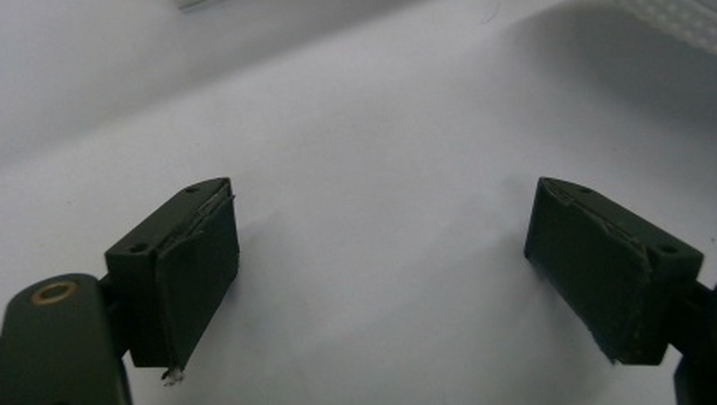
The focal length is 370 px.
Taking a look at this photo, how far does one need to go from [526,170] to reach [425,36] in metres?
0.066

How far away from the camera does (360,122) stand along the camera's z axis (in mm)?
127

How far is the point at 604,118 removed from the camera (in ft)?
0.416

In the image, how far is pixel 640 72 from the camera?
136 mm

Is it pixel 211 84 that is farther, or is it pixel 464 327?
pixel 211 84

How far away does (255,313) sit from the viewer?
10.1cm

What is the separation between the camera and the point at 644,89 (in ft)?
0.434

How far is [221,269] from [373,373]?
46 mm

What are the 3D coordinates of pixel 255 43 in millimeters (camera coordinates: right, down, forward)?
(-40, -62, 143)

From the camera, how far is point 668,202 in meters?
0.113

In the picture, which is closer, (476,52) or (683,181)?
(683,181)

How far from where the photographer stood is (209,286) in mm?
80

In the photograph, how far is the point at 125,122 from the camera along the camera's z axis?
12.9cm

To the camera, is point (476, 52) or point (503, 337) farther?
point (476, 52)

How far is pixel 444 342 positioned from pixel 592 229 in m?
0.046

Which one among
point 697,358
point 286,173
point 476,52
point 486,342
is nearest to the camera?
point 697,358

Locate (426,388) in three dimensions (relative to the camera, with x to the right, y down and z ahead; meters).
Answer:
(0.017, 0.047, 0.093)

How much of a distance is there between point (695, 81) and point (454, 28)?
8.9 cm

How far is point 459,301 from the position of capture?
4.01 inches

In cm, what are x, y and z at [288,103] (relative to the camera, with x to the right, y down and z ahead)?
(-2.5, -3.5, 13.1)

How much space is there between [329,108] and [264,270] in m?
0.060

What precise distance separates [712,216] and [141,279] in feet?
0.499

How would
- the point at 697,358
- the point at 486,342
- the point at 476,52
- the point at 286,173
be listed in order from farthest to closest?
the point at 476,52 → the point at 286,173 → the point at 486,342 → the point at 697,358
